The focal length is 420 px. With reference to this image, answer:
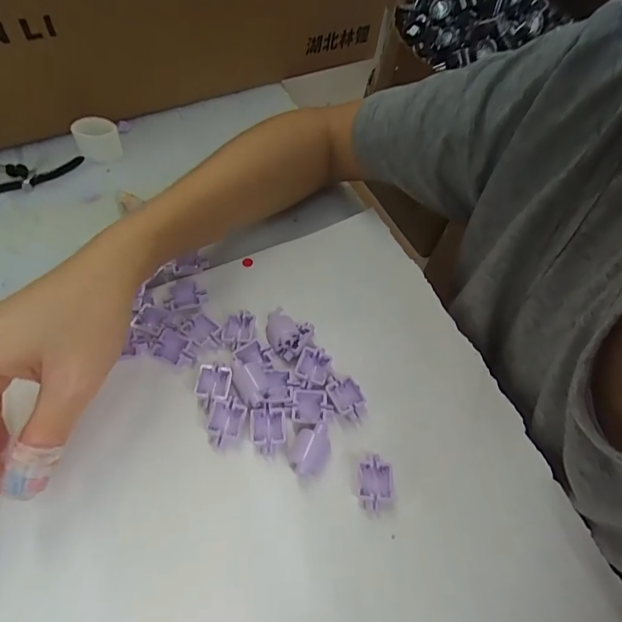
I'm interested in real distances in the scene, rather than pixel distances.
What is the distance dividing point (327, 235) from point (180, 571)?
237 millimetres

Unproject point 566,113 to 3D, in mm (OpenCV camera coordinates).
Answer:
(123, -95, 201)

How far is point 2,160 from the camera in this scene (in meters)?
0.342

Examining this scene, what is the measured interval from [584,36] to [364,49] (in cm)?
31.0

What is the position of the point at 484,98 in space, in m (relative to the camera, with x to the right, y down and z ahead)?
(0.096, -0.117, 0.231)

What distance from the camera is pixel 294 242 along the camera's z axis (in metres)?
0.317

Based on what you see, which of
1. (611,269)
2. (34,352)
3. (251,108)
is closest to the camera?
(34,352)

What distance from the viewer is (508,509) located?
23.5 cm

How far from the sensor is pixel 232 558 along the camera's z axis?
0.238 m

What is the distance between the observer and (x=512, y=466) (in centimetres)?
24.2

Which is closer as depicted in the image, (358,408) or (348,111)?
(358,408)

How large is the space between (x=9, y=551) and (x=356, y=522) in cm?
18.2

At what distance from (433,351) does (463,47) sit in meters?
0.942

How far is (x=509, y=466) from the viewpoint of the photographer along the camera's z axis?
242 mm

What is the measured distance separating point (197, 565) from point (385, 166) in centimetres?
27.1

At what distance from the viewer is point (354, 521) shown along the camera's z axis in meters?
0.249

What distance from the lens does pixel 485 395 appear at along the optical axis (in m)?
0.256

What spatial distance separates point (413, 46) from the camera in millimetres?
905

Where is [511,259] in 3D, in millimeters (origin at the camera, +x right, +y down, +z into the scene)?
(116, -30, 242)

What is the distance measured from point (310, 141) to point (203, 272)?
11.8cm

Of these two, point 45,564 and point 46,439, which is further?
point 45,564

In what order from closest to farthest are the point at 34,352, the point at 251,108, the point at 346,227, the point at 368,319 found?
1. the point at 34,352
2. the point at 368,319
3. the point at 346,227
4. the point at 251,108

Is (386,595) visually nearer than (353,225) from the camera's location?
Yes
